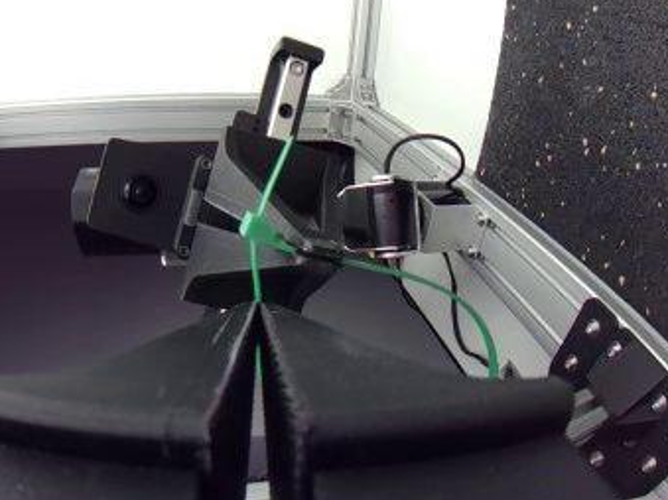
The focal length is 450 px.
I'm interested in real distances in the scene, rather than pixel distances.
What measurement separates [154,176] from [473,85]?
1.438 ft

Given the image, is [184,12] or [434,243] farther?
[184,12]

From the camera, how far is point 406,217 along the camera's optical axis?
0.46m

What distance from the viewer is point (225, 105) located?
717mm

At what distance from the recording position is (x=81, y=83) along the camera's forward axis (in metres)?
0.64

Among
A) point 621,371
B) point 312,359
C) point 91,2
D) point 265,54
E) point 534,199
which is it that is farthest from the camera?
point 265,54

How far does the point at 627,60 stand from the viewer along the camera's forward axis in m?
0.28

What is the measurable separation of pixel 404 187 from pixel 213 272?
33.8 cm

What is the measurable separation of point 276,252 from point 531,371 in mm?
422

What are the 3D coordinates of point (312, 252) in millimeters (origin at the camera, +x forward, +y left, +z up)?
(108, 5, -1)

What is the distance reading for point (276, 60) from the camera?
0.18m

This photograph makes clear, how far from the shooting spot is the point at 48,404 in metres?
0.04

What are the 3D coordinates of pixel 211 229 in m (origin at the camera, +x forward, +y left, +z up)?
(0.157, 0.044, 0.007)

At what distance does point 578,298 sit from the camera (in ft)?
1.13

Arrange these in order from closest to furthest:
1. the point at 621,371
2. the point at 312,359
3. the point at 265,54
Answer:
the point at 312,359, the point at 621,371, the point at 265,54

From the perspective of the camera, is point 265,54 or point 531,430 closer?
point 531,430

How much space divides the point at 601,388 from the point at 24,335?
2.503 feet

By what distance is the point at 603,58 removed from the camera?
11.98 inches

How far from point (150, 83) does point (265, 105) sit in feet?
2.02

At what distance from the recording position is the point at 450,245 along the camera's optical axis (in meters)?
0.48

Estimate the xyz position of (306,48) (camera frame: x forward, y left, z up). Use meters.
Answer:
(0.178, 0.010, 0.086)

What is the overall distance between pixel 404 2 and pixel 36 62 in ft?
2.07

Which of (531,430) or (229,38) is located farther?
(229,38)
